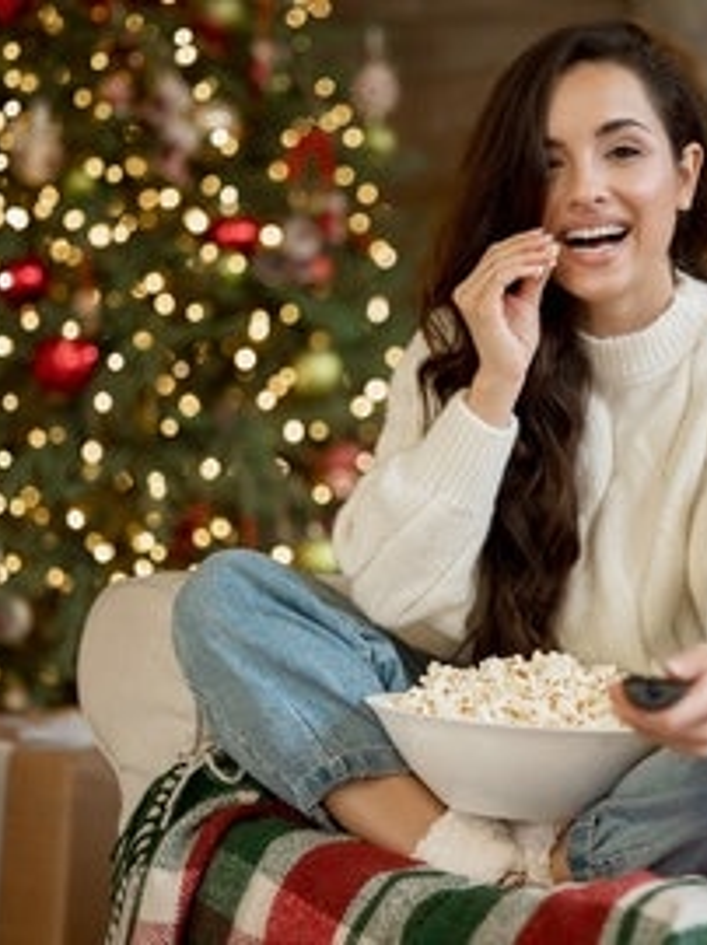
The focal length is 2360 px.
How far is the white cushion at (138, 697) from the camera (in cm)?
218.8
